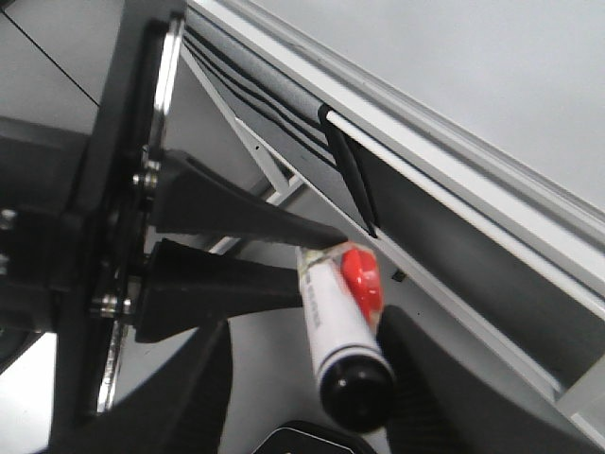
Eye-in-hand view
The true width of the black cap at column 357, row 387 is 14 millimeters.
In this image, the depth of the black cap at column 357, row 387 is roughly 89 millimeters.
